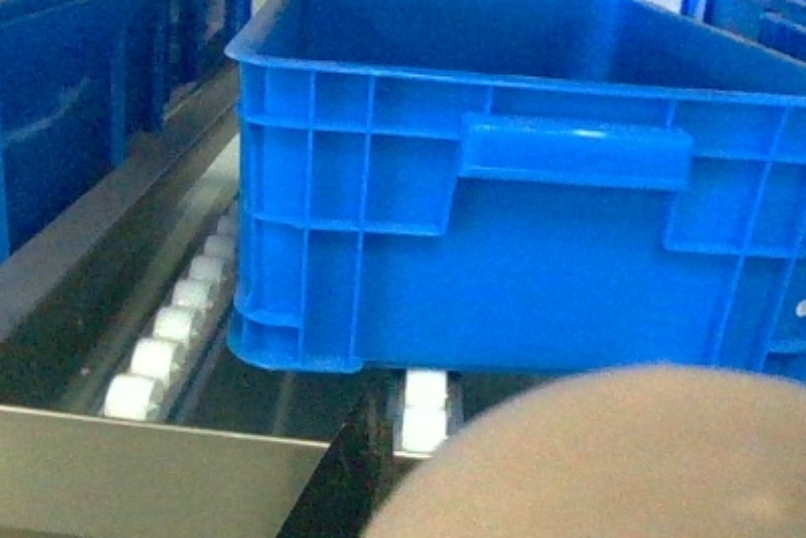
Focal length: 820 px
Measured end to end, the handle at column 506, row 146 is approximately 10 centimeters.
A gripper closing on the handle at column 506, row 146 needs an opening of about 3 centimeters.
Along the camera's viewing axis, the handle at column 506, row 146 is 36 centimeters out.
